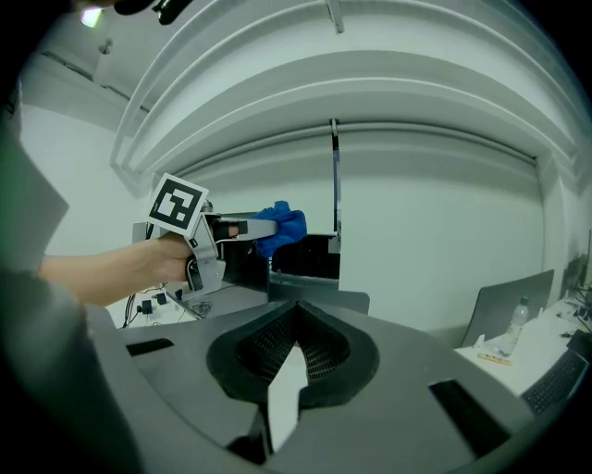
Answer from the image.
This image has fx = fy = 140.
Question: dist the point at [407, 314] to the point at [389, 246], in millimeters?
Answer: They're about 365 millimeters apart.

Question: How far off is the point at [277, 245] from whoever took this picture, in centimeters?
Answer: 23.8 centimeters or so.

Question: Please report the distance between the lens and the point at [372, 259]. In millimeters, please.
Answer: About 615 millimeters from the camera.

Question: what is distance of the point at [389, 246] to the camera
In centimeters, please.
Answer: 58.8 centimeters from the camera.

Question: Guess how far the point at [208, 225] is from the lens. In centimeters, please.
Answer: Close to 17.2 centimeters.

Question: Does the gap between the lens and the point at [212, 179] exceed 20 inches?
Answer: yes

